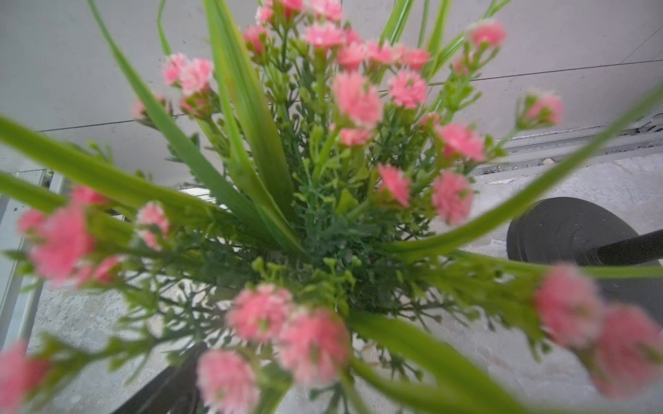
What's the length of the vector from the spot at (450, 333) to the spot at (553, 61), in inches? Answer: 10 in
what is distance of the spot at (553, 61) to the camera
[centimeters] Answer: 22 cm
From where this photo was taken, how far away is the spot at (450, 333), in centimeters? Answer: 17 cm
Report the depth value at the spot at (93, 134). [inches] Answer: 8 in
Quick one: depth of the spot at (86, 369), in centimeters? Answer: 16 cm
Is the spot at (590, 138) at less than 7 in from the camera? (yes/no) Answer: No
